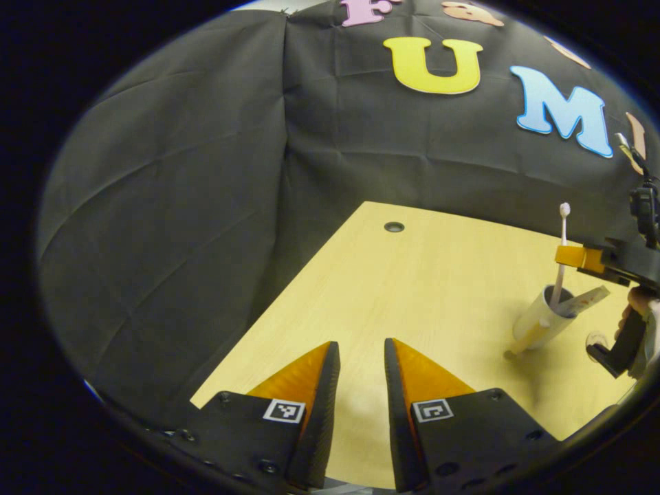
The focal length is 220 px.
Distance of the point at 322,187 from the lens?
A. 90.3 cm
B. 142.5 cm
A
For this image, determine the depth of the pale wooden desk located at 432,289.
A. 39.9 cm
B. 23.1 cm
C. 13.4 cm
A
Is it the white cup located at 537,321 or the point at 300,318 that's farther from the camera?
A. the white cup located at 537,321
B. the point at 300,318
B
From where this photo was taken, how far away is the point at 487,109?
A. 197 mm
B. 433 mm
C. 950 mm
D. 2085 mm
B
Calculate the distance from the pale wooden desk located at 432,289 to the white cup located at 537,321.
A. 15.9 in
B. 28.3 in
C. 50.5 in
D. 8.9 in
D
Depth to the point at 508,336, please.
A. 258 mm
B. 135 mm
A
